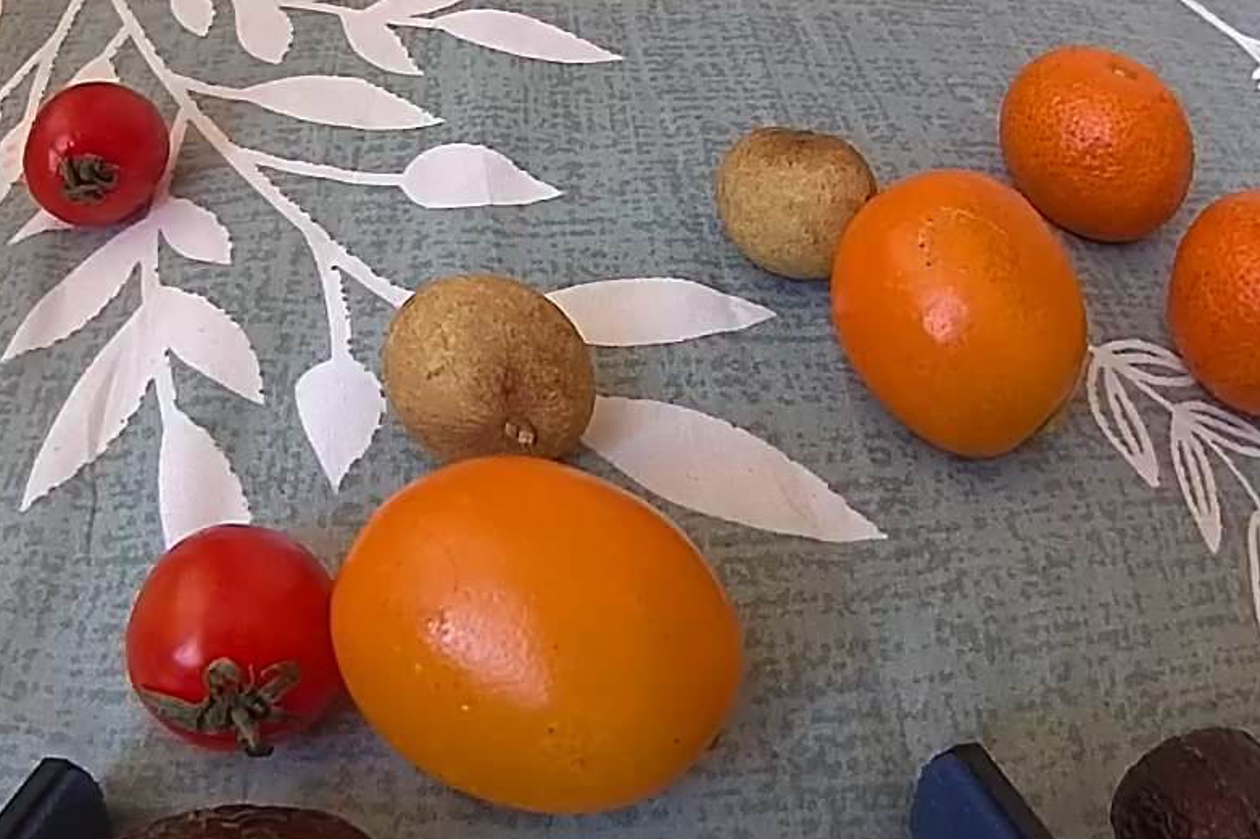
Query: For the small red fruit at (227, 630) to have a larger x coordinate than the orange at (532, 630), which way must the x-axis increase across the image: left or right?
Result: left
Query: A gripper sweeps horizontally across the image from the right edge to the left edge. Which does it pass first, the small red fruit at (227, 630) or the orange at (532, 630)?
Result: the orange
